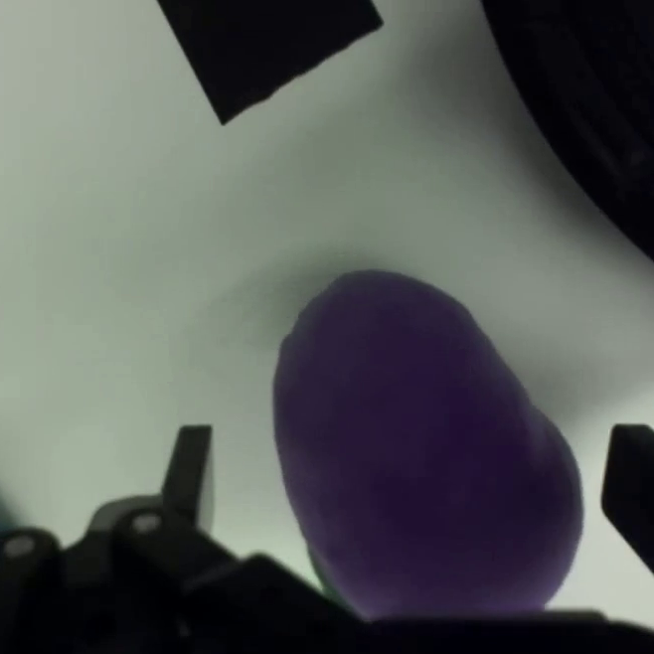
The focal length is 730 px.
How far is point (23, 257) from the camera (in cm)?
22.7
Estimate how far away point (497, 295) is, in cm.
19.3
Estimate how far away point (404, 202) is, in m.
0.195
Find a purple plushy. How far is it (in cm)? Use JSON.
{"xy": [428, 465], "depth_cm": 14.6}
